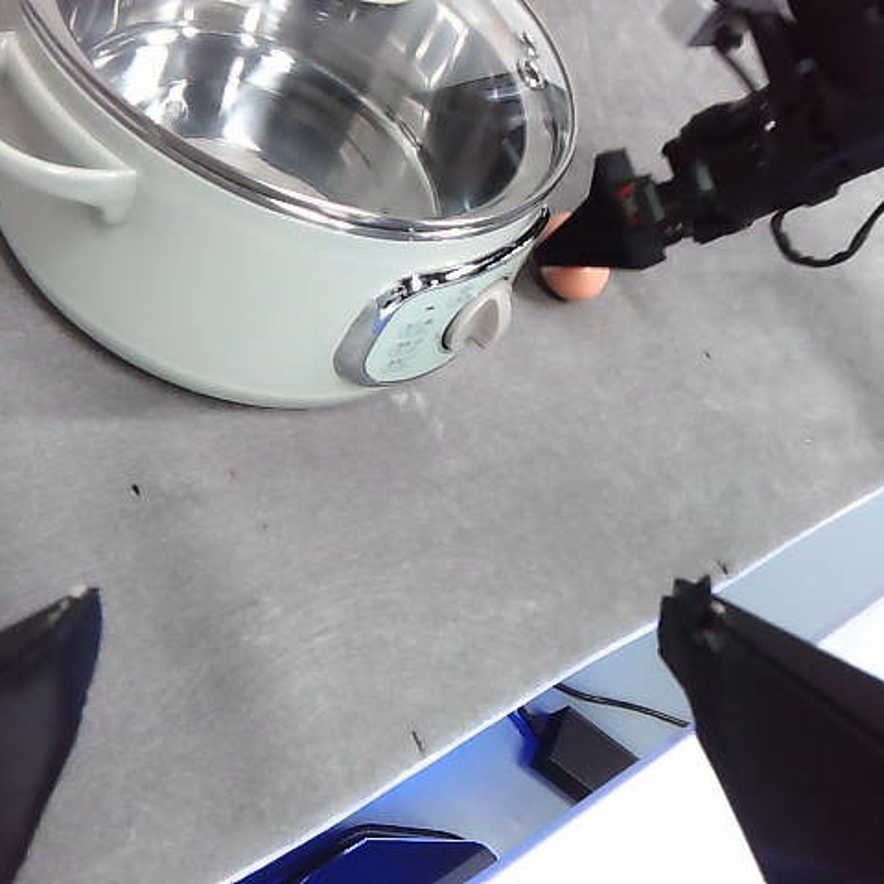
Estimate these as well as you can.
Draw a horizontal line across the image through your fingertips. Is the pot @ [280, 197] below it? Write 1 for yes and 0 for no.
0
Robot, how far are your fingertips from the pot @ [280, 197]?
18.6 centimetres
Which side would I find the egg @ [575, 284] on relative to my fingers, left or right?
right
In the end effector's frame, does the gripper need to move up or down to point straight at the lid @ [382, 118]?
up
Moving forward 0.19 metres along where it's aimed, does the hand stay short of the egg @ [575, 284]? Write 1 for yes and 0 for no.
1
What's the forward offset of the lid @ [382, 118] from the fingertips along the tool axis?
38.3 centimetres
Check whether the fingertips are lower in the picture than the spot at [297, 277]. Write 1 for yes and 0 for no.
1
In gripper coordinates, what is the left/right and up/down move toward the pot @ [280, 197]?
3.5 centimetres to the left, 5.1 centimetres up
